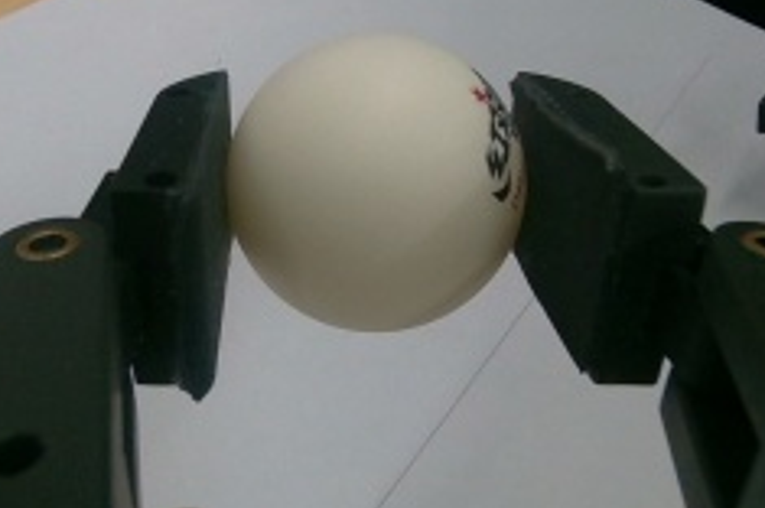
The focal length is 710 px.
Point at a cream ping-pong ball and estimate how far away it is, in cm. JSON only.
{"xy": [375, 183], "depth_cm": 9.0}
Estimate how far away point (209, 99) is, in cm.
10.5
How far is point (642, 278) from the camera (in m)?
0.083
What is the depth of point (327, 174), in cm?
9.1
